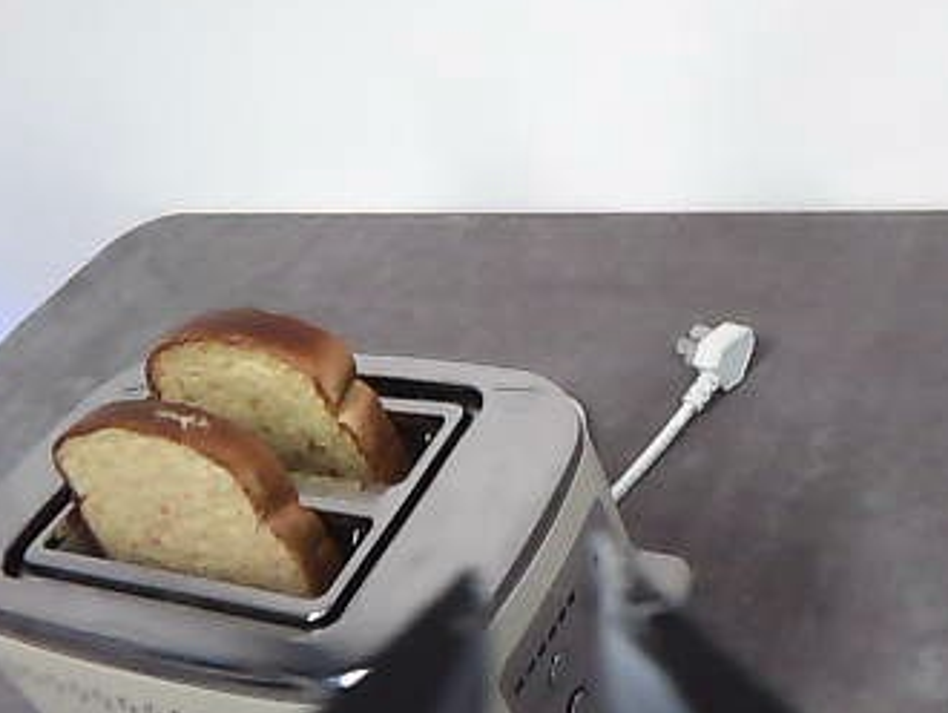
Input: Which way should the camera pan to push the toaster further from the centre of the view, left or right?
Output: right
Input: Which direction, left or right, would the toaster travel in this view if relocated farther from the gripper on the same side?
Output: left
